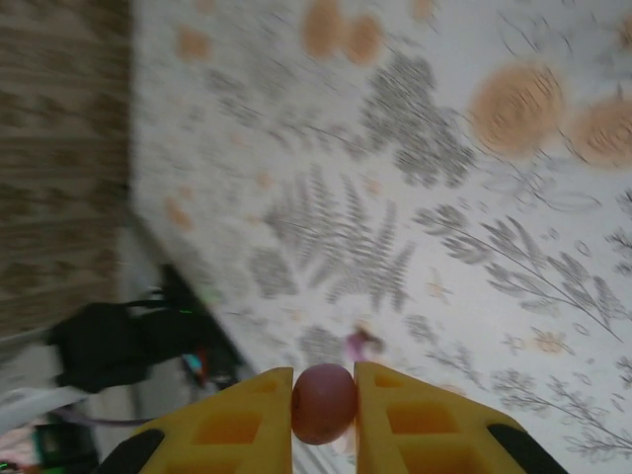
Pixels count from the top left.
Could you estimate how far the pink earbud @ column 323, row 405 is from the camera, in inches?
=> 3 inches
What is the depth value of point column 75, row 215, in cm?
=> 64 centimeters
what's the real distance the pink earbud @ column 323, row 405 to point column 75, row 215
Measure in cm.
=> 70 centimeters
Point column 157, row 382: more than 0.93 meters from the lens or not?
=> nope
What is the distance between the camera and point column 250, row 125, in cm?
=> 34 centimeters
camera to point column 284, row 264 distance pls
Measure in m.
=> 0.33 meters
